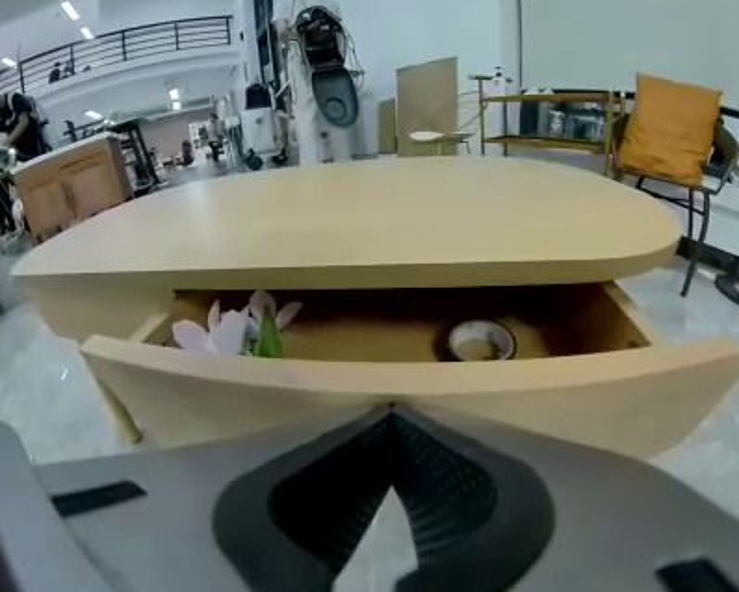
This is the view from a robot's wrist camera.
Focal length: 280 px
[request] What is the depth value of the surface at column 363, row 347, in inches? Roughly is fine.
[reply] Close to 9 inches.
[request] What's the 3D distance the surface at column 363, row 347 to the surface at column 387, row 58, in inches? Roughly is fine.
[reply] My estimate is 103 inches.
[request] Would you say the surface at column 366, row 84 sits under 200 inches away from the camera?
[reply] Yes.
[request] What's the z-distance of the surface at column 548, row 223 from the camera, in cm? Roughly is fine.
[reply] It's about 17 centimeters away.
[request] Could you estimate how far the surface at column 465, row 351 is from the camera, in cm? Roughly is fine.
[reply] Close to 21 centimeters.
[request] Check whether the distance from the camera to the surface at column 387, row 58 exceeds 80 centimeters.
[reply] Yes.
